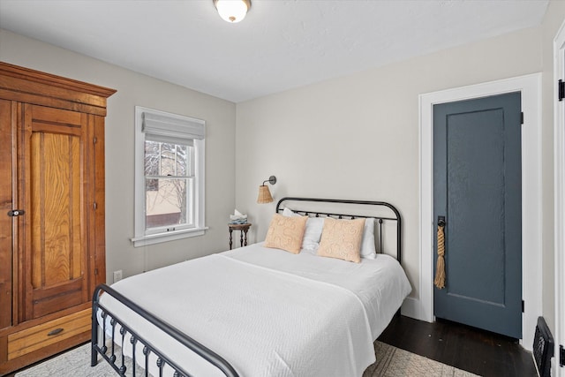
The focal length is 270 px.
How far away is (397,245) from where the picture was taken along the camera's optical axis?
2.80 metres

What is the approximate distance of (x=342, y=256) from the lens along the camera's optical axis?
2635 mm

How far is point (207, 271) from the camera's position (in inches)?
90.7

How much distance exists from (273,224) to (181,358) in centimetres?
200

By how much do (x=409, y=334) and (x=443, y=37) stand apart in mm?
2643

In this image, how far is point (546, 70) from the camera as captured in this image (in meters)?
2.00

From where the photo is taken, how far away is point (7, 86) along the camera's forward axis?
1888 mm

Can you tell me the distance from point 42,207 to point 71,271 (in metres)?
0.56

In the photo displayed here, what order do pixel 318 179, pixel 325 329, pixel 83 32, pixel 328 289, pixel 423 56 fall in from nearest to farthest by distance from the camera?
pixel 325 329, pixel 328 289, pixel 83 32, pixel 423 56, pixel 318 179

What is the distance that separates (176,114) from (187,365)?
2989 millimetres

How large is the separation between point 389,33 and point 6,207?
321 centimetres

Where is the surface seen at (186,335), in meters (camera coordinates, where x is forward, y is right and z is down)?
(1.29, -0.45, 0.70)

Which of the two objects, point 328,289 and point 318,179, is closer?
point 328,289

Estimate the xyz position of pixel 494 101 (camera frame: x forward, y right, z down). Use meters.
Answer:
(2.35, 1.83, -0.75)

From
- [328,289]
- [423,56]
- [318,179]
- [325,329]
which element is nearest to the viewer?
[325,329]

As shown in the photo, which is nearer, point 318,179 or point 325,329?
point 325,329

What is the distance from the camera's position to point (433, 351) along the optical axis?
221cm

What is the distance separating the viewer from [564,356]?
5.14 feet

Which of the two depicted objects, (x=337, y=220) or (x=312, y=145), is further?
(x=312, y=145)

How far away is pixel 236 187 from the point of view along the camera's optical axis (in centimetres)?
430

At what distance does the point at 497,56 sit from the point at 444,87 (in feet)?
1.42

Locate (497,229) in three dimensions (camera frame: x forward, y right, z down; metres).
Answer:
(2.35, 1.84, 0.36)

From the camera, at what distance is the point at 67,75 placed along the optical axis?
2.57m
